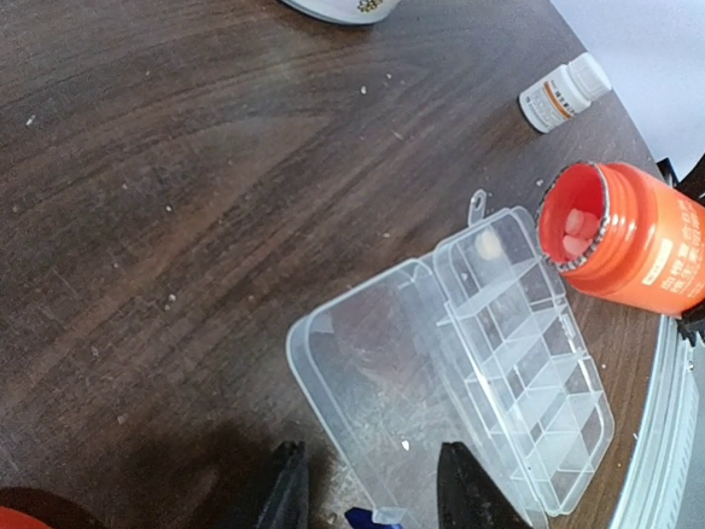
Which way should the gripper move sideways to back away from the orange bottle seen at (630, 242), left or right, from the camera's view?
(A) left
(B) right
(A) left
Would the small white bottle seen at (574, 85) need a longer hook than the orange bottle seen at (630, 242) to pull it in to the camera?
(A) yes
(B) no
(A) yes
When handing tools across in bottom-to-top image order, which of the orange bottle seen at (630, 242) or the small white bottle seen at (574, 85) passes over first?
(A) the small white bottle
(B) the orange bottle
(B) the orange bottle
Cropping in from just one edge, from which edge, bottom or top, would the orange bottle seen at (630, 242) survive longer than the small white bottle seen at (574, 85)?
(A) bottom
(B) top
(B) top
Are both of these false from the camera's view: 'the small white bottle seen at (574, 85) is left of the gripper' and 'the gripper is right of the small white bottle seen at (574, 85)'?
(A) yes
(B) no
(A) yes
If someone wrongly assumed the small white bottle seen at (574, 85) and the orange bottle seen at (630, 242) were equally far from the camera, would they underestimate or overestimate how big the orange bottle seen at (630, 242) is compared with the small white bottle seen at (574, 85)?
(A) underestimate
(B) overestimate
(B) overestimate
